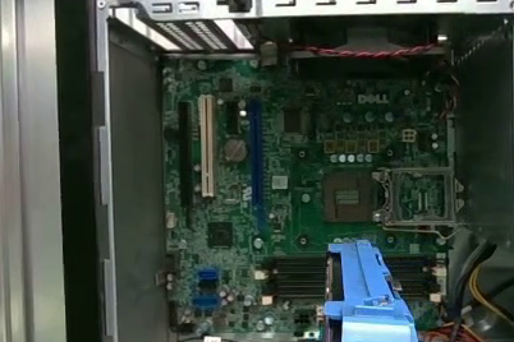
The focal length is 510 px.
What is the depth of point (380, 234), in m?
0.436
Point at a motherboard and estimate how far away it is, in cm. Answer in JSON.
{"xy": [289, 162], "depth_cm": 43.5}
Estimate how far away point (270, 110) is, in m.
0.434
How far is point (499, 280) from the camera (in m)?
0.445
